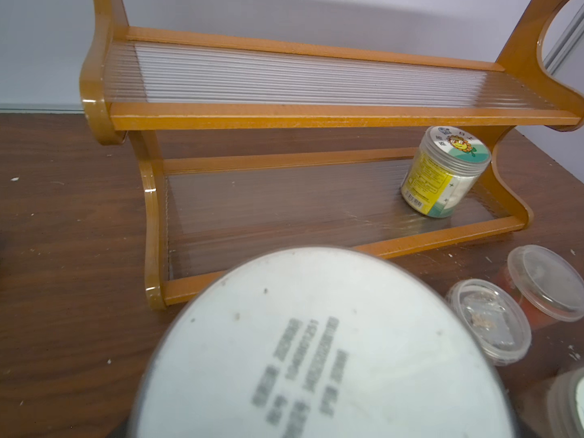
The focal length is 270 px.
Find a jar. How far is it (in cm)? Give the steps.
Pixel: (451, 161)
Endpoints: (416, 153), (469, 189)
Size in the image = sqrt((469 - 416)^2 + (189 - 153)^2) = 64 px
Real size ≈ 7.7 cm
Distance from the camera = focal length * real size / size in the image = 270 * 7.7 / 64 = 32.5 cm
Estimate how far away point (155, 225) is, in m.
0.252
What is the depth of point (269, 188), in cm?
36.3
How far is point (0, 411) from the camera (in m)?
0.184
